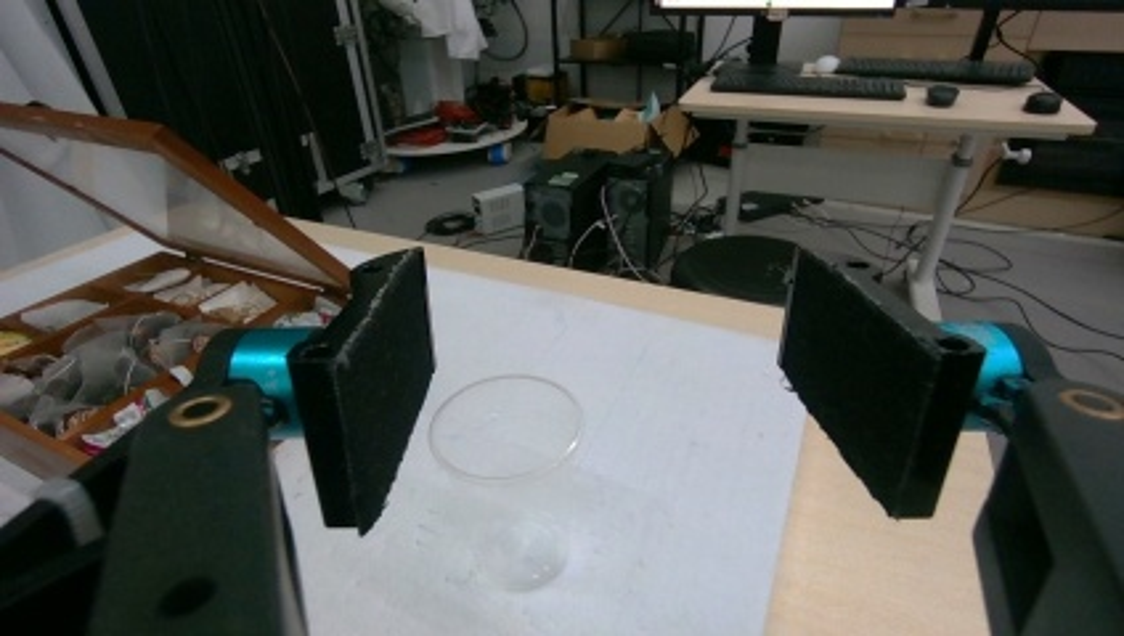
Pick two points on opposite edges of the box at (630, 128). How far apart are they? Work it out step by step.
Actual span: about 68.0 cm
Edges: (546, 130), (689, 127)
Span in pixels = sqrt((689 - 546)^2 + (130 - 127)^2) = 143 px
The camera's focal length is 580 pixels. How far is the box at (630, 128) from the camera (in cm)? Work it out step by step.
Depth = focal length * actual span / span in pixels = 580 * 68.0 / 143 = 275.8 cm
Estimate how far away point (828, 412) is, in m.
0.097
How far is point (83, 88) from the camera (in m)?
1.755
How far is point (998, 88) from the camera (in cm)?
139.4
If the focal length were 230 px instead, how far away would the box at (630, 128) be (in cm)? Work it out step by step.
Depth = focal length * actual span / span in pixels = 230 * 68.0 / 143 = 109.4 cm
